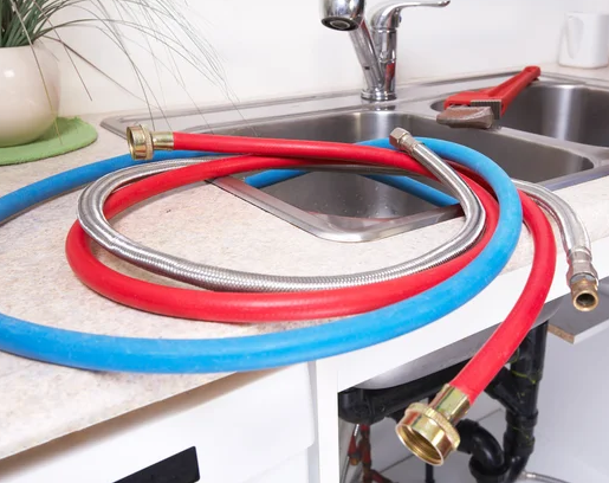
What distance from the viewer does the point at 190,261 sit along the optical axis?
456mm

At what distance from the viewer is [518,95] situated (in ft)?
4.00

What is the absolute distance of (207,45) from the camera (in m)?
1.06

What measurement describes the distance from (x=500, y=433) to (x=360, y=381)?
51.8 inches

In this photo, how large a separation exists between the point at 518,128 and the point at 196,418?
1065 mm

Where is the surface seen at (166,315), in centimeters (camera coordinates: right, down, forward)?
(-10, 5, 40)

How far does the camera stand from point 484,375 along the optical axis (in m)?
0.31

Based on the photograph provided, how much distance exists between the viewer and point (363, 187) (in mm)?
970

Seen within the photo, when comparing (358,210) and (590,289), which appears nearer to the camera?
(590,289)

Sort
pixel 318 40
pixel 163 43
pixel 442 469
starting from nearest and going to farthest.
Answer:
pixel 163 43 < pixel 318 40 < pixel 442 469

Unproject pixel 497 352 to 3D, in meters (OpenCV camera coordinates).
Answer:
(0.11, 0.06, 0.33)

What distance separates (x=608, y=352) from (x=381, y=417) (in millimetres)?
898

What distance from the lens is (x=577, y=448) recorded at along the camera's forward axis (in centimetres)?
146

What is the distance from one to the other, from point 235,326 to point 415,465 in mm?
1290

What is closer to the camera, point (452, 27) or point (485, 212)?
point (485, 212)

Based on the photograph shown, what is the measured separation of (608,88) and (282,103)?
69cm

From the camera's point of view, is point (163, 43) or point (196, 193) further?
point (163, 43)

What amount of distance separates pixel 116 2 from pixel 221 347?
2.67ft

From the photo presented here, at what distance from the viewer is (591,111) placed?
1.22 m

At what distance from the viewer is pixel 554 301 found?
2.34 feet

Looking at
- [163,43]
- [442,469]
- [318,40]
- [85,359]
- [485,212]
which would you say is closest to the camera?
[85,359]

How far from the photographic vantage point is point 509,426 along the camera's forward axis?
106 cm

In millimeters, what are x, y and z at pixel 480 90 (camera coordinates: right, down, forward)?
(340, -291, 1088)
